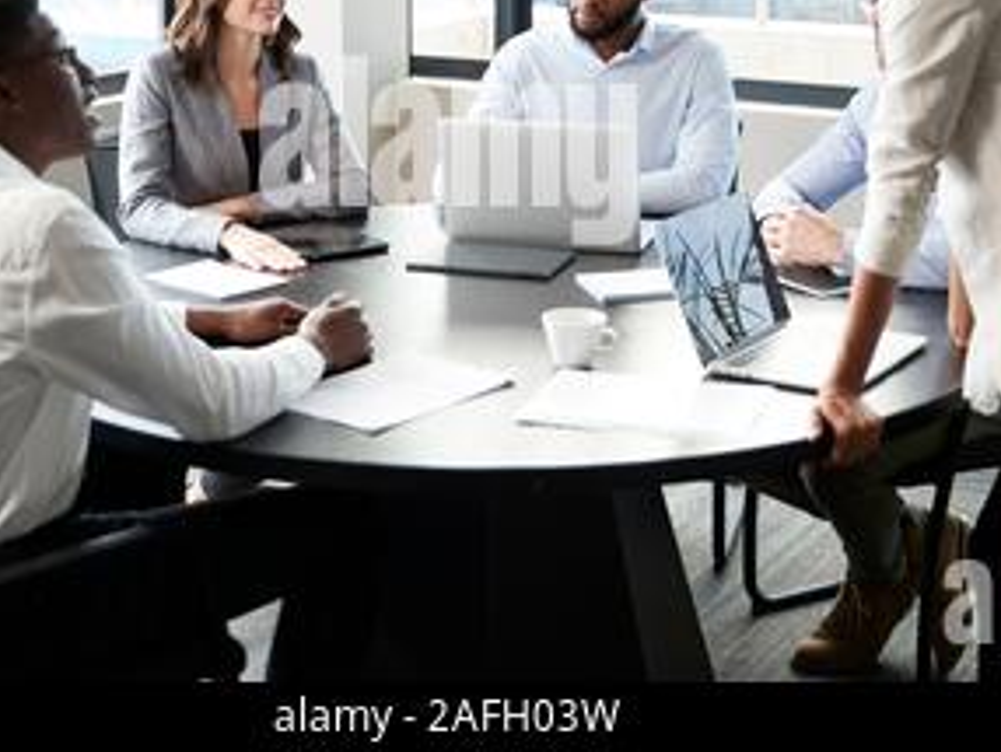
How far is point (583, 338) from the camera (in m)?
2.324
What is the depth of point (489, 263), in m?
2.873
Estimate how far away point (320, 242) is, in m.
3.029
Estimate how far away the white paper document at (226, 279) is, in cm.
278.1
